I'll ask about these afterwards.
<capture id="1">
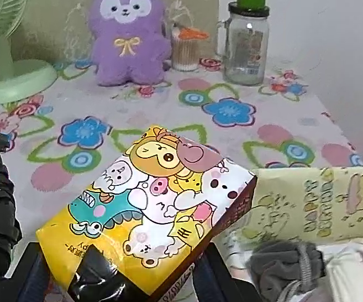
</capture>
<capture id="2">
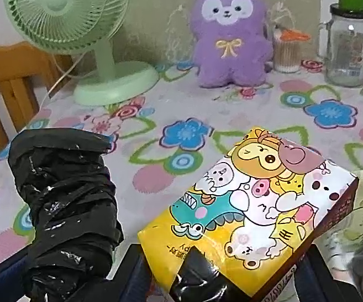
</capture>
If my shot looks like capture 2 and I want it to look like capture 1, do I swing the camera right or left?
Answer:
right
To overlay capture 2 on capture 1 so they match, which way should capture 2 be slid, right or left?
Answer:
left
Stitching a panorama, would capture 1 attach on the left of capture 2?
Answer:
no
